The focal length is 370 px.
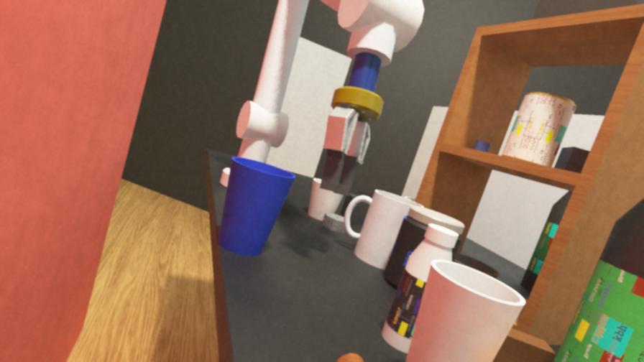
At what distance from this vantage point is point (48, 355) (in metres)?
0.89

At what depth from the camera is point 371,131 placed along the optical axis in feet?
9.32

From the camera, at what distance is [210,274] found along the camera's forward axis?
2.07 m

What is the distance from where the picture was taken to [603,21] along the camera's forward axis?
1.594ft

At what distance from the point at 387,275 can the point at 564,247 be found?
0.756 ft

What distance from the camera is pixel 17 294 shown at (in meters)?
0.56

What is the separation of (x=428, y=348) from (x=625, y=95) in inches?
15.80

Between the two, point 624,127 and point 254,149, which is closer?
point 624,127

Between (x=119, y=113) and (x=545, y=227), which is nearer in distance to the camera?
(x=545, y=227)

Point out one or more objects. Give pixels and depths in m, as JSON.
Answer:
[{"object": "block", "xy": [357, 211], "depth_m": 0.870}, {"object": "cup", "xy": [323, 201], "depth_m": 0.789}, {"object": "mug", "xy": [378, 226], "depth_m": 0.603}, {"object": "can", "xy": [539, 128], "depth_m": 0.559}]

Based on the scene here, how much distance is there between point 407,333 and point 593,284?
0.17 m

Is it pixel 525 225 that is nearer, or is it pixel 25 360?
pixel 25 360

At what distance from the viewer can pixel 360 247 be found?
624mm

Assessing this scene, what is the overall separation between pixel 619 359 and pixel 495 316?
0.13 metres

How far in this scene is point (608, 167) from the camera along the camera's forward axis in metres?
0.46

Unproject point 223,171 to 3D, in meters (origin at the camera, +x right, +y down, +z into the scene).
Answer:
(-0.220, -0.022, 0.825)

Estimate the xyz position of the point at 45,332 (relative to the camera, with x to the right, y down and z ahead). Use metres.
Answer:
(-0.599, 0.328, 0.799)

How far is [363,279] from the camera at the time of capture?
1.739 feet
